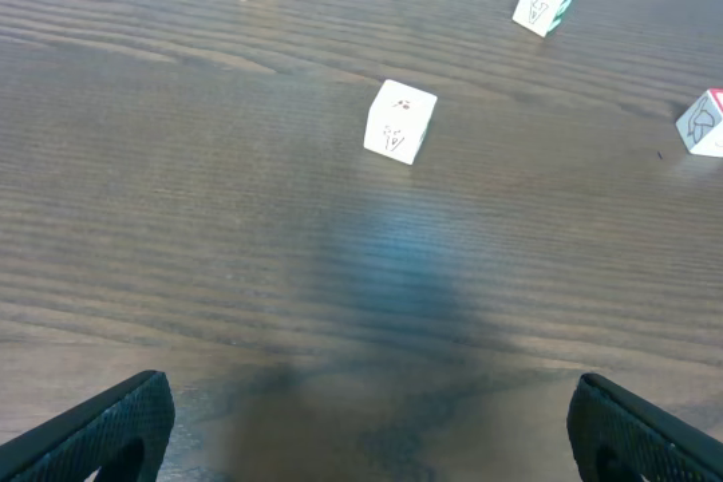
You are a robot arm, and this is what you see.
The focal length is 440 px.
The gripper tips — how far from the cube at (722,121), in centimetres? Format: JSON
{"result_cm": 30.1}

